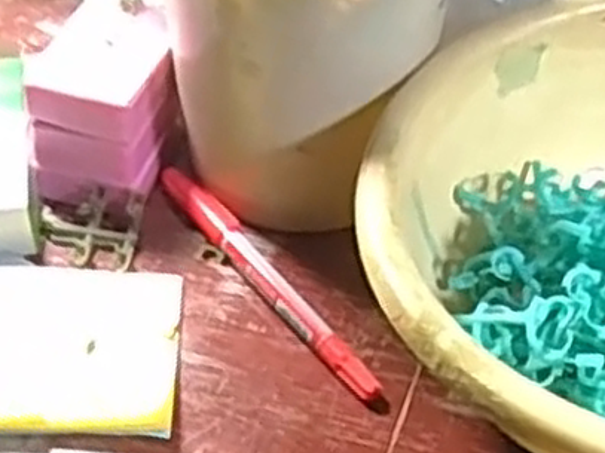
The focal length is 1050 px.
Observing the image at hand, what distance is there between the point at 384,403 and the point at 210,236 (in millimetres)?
103

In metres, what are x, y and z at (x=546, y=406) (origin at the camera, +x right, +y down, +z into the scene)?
(0.066, 0.049, 0.284)

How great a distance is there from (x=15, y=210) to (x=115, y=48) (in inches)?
3.12

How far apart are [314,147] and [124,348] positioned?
10.3 cm

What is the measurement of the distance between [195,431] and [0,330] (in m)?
0.087

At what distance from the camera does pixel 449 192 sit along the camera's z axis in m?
0.406

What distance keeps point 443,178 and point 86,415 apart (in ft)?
0.517

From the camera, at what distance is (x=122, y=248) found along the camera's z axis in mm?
419

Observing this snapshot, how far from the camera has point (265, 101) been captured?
1.279 feet

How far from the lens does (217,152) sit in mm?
427

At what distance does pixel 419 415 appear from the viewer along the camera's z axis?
36.8 cm

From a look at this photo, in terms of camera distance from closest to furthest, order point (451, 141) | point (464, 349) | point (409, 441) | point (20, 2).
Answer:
point (464, 349) < point (409, 441) < point (451, 141) < point (20, 2)

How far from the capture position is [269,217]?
0.434 meters

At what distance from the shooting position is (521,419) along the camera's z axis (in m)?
0.284

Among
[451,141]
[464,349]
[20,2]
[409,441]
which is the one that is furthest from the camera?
[20,2]

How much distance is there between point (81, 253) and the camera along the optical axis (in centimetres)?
41.5

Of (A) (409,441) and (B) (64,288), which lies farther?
(B) (64,288)

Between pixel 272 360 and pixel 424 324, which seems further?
pixel 272 360

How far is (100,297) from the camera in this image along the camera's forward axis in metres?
0.401

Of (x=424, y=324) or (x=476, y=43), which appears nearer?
(x=424, y=324)

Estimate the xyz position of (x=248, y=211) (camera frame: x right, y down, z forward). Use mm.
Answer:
(-22, -6, 436)

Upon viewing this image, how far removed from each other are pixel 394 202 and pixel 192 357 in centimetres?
9.7

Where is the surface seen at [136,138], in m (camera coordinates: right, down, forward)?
(-0.066, -0.035, 0.422)
